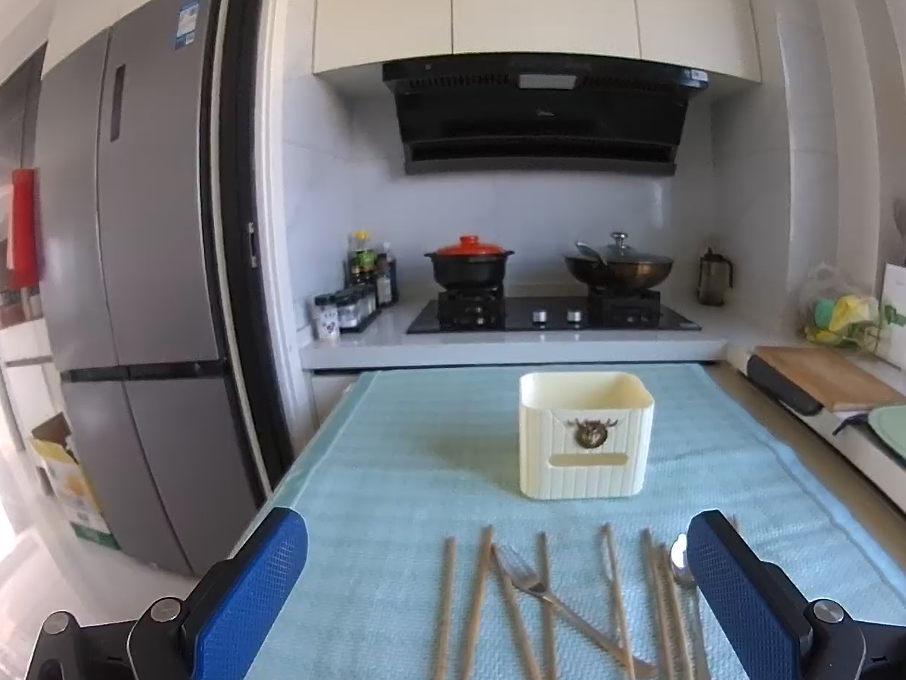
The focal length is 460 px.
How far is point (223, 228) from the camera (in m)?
0.829
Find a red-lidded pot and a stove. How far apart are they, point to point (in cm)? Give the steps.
Red-lidded pot: pixel (471, 263), depth ≈ 117.3 cm
Stove: pixel (479, 309), depth ≈ 122.4 cm
Difference across the image ≈ 11.9 cm
Depth difference = 122.4 - 117.3 = 5.1 cm
Straight-line distance = sqrt(difference across the image^2 + depth difference^2) = sqrt(11.9^2 + 5.1^2) = 12.9 cm
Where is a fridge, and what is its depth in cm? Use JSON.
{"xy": [132, 280], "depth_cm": 88.5}
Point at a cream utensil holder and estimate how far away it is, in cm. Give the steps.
Pixel: (585, 425)
Opposite edges: (519, 435), (650, 435)
Apparent size = 650 - 519 = 131 px
True size ≈ 15.7 cm
Distance from the camera = focal length * true size / apparent size = 460 * 15.7 / 131 = 55.1 cm
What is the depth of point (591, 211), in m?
1.434
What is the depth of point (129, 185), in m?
0.797
